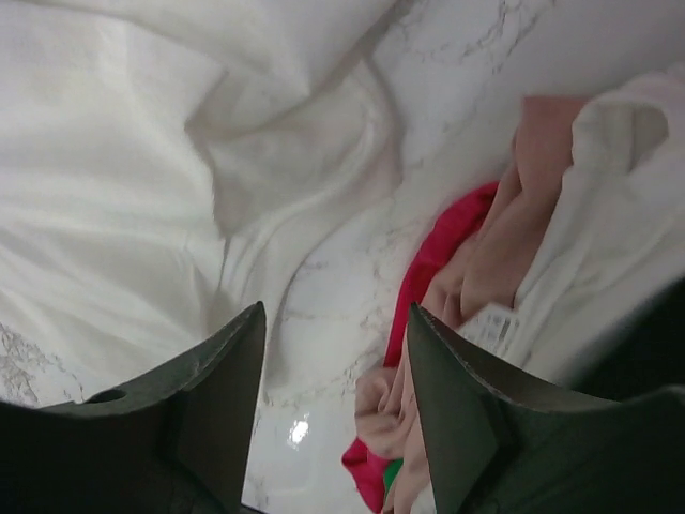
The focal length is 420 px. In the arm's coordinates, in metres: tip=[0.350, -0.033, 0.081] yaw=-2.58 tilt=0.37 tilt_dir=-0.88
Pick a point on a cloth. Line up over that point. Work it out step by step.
Cloth: at (177, 145)
Where the gripper would land: (342, 236)
Error right in the picture ~ -0.075 m
Error up in the picture ~ 0.045 m
Picture right, in the arm's axes = (cos(yaw), sin(yaw)) = (cos(-2.58), sin(-2.58)) = (-0.846, -0.533)
Picture up, in the arm's axes = (-sin(yaw), cos(yaw)) = (0.533, -0.846)
Move = error right * picture right + error up * picture up = -0.075 * (-0.846, -0.533) + 0.045 * (0.533, -0.846) = (0.087, 0.002) m
Target = tip + move = (0.350, -0.033) + (0.087, 0.002) = (0.437, -0.031) m
Distance to move = sqrt(0.087**2 + 0.002**2) = 0.087 m
Lined up to begin with (within 0.02 m)? 0.087 >= 0.02, so no
